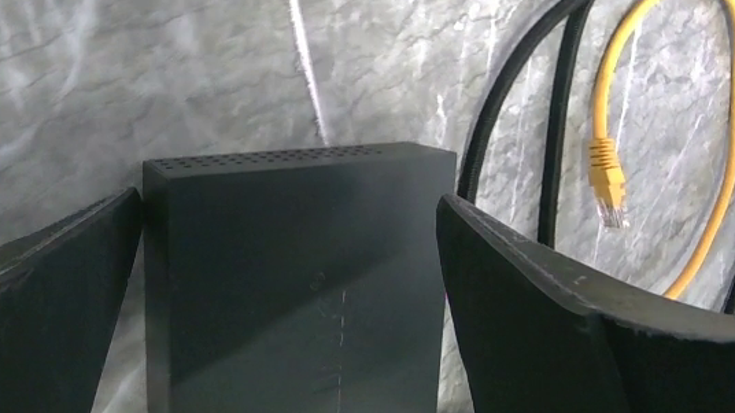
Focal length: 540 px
(1) Sideways bump of the yellow plug with the gripper: trailing edge is right or left, camera view?
Solution: Left
(2) Scanning the gripper right-to-left across the camera view, does it line up with the yellow plug after or before crossing where it is now?
Solution: Before
